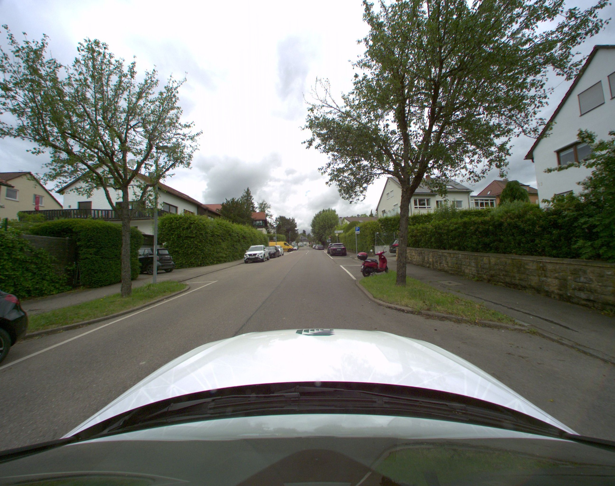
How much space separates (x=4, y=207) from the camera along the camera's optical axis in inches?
490

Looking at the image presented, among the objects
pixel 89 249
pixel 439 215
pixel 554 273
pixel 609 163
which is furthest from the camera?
pixel 439 215

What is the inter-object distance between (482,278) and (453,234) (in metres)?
2.41

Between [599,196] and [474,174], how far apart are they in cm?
289

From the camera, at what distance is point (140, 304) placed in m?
6.45

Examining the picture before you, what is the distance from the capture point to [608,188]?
4268 mm

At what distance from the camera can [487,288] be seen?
21.8 feet

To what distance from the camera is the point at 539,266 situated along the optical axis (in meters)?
5.65

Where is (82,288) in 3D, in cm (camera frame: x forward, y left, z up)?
(892, 891, -181)

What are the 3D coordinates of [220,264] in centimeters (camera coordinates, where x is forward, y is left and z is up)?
(1913, 762, -188)

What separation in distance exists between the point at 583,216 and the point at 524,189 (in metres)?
42.2

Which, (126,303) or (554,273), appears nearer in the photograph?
(554,273)

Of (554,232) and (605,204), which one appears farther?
(554,232)

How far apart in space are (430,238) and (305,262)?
9.10 metres

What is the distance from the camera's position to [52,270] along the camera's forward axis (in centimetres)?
826

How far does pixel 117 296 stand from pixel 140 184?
4481 mm

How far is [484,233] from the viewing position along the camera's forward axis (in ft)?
25.5

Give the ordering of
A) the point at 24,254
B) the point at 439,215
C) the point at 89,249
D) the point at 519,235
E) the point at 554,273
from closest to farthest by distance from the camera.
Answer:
the point at 554,273
the point at 519,235
the point at 24,254
the point at 89,249
the point at 439,215

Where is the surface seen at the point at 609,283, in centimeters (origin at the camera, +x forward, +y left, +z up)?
(434, -561, -78)

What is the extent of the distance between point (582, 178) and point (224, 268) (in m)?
16.5

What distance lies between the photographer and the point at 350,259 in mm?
20165

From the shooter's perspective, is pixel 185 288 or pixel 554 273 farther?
pixel 185 288

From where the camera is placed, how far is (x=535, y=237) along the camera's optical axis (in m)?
6.04
